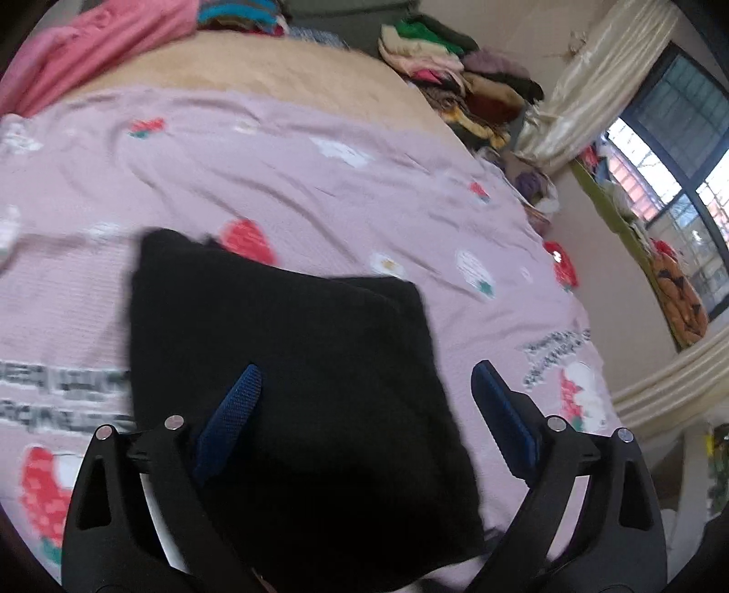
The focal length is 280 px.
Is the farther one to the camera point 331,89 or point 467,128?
point 467,128

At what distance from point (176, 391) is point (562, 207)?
1964 millimetres

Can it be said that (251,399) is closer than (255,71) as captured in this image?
Yes

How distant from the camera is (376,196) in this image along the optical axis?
0.343 meters

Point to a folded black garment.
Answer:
[291, 379]

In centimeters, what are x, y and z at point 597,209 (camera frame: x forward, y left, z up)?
(120.4, -141.0, 48.7)

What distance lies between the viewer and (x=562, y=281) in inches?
19.10

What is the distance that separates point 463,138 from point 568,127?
0.665 metres

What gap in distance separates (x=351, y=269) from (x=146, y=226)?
0.195m

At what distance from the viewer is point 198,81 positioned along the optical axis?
38.5 centimetres

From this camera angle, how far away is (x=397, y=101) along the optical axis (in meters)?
0.743

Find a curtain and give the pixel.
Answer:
(587, 82)

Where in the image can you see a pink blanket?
[319, 192]

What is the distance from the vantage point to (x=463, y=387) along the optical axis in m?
0.244

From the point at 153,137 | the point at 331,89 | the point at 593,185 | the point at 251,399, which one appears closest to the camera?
the point at 251,399

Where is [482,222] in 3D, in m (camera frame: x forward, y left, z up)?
(0.442, -0.203, 0.116)

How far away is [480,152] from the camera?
1366 millimetres

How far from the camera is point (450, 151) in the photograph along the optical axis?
0.558m

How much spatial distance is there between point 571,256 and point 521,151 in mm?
721

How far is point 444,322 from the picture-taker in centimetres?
27.7
